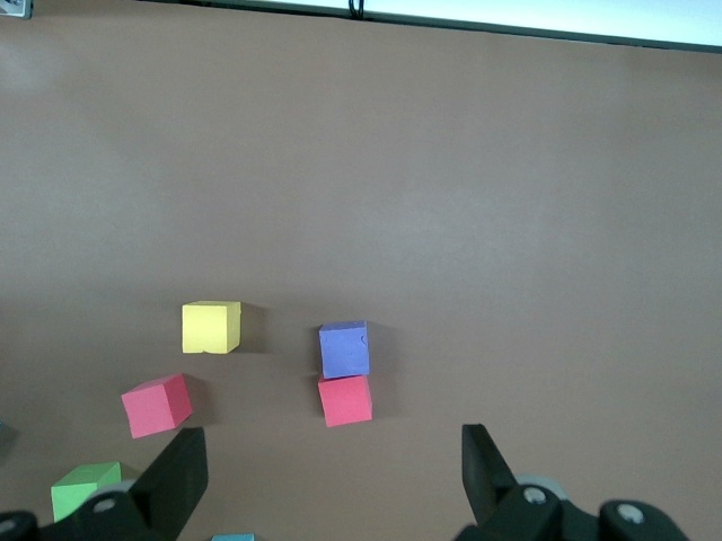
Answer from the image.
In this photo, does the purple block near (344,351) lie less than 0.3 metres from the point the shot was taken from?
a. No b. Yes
a
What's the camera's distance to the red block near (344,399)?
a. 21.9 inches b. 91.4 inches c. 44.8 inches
a
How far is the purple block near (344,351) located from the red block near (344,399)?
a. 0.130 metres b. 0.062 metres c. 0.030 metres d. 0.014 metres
b
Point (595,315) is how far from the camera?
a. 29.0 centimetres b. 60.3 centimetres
b
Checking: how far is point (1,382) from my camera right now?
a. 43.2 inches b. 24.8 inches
b
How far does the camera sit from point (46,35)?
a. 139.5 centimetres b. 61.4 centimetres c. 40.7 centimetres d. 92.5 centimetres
b
